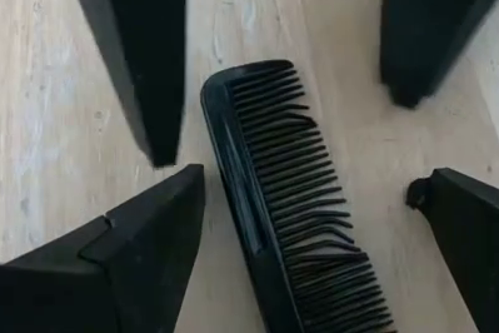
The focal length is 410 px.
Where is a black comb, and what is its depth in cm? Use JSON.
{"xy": [287, 197], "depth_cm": 10.8}
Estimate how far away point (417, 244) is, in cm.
10.8
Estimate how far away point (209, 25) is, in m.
0.12
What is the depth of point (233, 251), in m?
0.11
